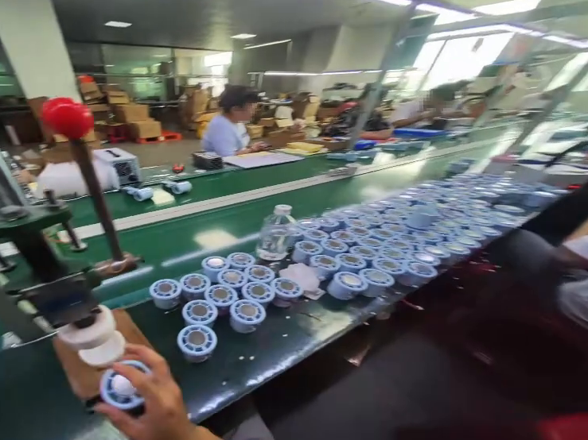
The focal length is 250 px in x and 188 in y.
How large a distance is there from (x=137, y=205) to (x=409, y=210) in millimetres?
972

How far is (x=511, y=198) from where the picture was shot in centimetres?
133.6

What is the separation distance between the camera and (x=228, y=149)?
1595mm

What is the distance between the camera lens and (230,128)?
1634 mm

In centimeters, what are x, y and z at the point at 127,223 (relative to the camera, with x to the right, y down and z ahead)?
(-53.0, 0.9, 70.6)

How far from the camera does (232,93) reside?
1387 millimetres

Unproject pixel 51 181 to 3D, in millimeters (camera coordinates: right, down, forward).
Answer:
(-915, -217, 732)

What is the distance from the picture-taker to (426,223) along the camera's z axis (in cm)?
93.5

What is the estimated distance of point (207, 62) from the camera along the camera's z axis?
685.7cm

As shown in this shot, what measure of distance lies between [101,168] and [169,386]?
37.37 inches

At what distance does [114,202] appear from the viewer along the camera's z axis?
0.865 m

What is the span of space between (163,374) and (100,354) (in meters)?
0.131

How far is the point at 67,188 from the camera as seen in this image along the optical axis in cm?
77.3

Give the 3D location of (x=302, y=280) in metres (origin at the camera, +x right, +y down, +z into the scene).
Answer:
(0.015, 0.174, 0.582)

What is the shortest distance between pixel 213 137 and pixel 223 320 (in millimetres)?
1616

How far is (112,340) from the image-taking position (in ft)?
0.961
